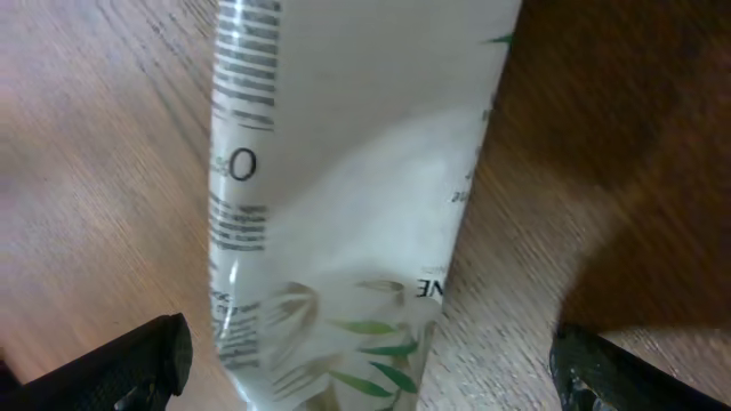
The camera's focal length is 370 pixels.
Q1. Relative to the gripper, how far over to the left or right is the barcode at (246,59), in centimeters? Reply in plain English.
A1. Compared with the fingertips, the barcode at (246,59) sits off to the side by 1.9 cm left.

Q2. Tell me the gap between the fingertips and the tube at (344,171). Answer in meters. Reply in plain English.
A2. Straight-line range from the fingertips to the tube at (344,171): 0.047 m.

